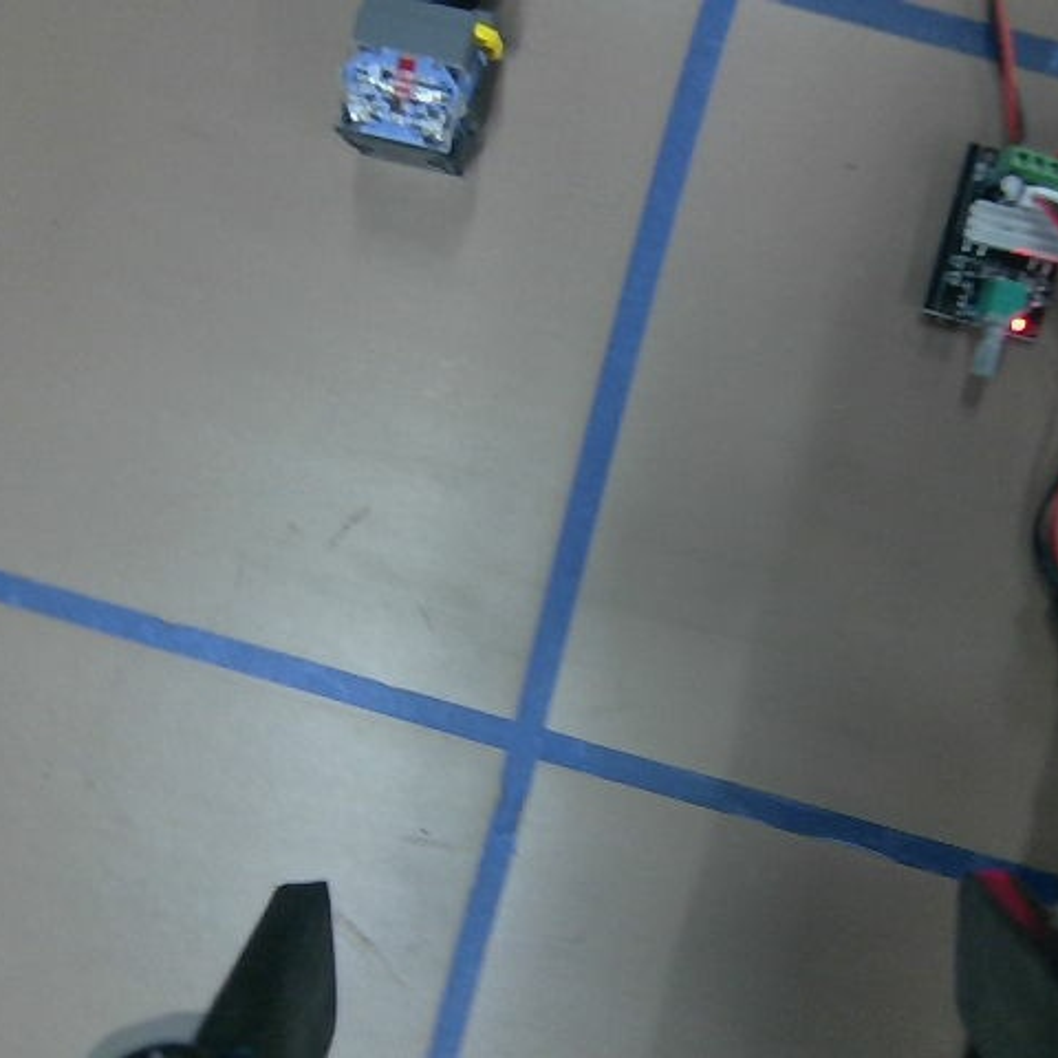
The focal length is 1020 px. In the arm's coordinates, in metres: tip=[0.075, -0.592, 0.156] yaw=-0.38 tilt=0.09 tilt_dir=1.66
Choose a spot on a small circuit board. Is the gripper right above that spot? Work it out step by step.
Small circuit board: at (1003, 252)
Where the gripper would land: (624, 702)
Gap right in the picture ≈ 0.113 m
Gap up in the picture ≈ 0.131 m
Picture right, in the arm's axes = (cos(yaw), sin(yaw)) = (cos(-0.38), sin(-0.38)) = (0.929, -0.371)
Picture up, in the arm's axes = (-sin(yaw), cos(yaw)) = (0.371, 0.929)
Move = gap right * picture right + gap up * picture up = 0.113 * (0.929, -0.371) + 0.131 * (0.371, 0.929) = (0.154, 0.080) m
Goal = tip + move = (0.075, -0.592) + (0.154, 0.080) = (0.229, -0.512) m
Length of the move = sqrt(0.154^2 + 0.080^2) = 0.174 m
Lined up (within 0.02 m)? 0.174 >= 0.02, so no
